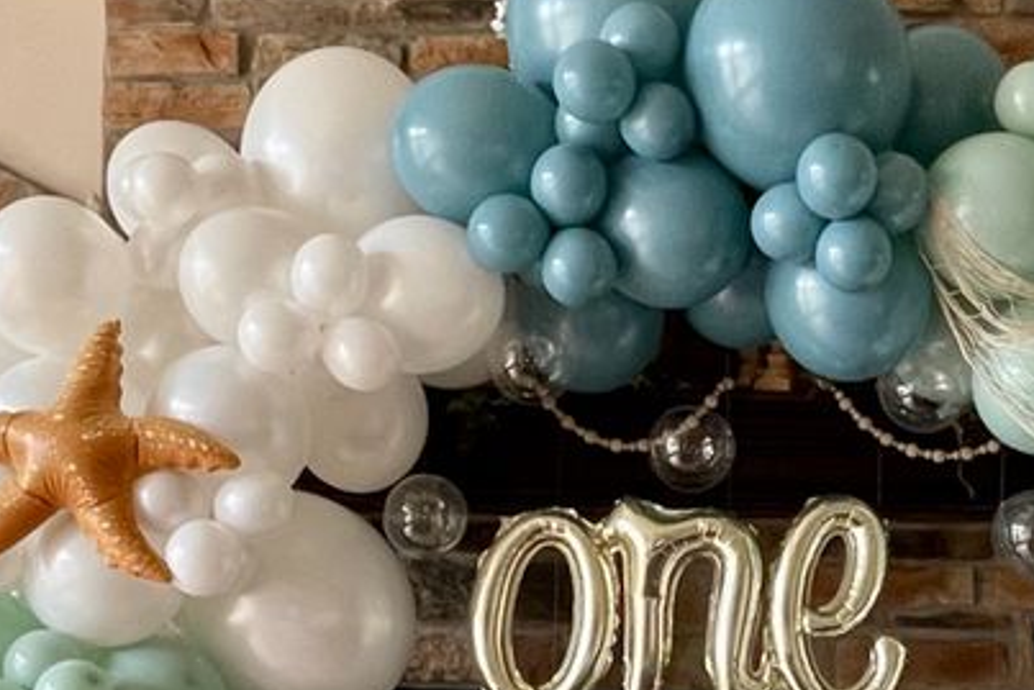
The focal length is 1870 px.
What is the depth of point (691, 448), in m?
2.164
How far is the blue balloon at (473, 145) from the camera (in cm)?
200.2
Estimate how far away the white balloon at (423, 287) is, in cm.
201.4
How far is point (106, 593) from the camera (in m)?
1.951
